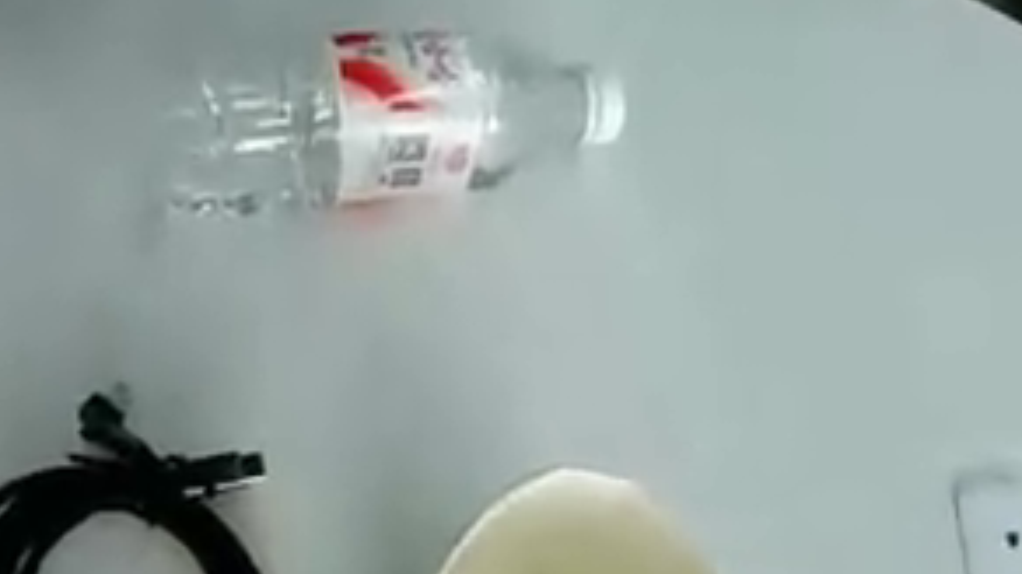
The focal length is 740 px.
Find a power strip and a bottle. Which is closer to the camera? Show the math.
Power strip: pixel (995, 498), depth ≈ 26.8 cm
Bottle: pixel (386, 113), depth ≈ 23.5 cm
Compare the depths: 23.5 < 26.8
Closer: bottle
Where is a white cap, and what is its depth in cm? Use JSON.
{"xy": [607, 92], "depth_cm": 27.7}
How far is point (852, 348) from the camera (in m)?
0.293
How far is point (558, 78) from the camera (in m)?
0.276
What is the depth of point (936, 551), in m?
0.250
